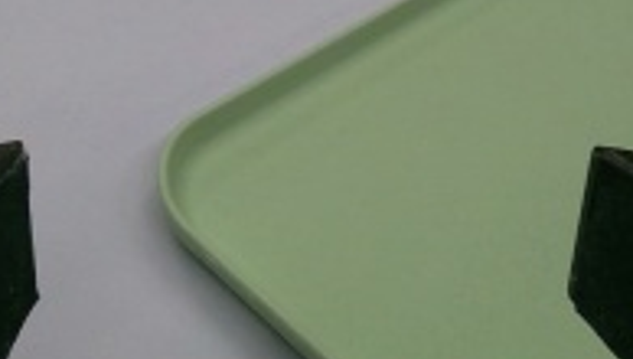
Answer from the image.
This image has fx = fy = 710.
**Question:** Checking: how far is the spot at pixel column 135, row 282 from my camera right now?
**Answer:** 19.8 cm.

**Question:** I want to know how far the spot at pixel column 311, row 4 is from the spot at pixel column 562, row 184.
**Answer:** Roughly 12.6 cm.

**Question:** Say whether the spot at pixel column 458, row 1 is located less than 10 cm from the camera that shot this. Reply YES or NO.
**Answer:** NO.

